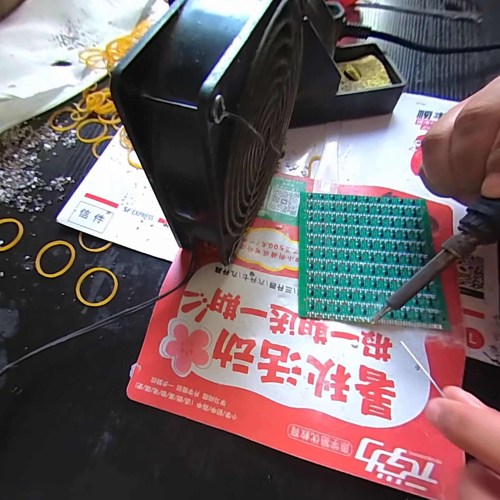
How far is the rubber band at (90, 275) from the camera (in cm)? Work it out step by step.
Edges: (75, 287), (118, 287)
Actual span ~ 3.2 cm
Span in pixels = 118 - 75 = 43 px
Focal length ~ 260 px
Distance from the camera = focal length * actual span / span in pixels = 260 * 3.2 / 43 = 19.3 cm
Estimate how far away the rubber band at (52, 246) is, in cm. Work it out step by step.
Edges: (35, 259), (75, 259)
Actual span ~ 3.1 cm
Span in pixels = 75 - 35 = 40 px
Distance from the camera = focal length * actual span / span in pixels = 260 * 3.1 / 40 = 20.1 cm
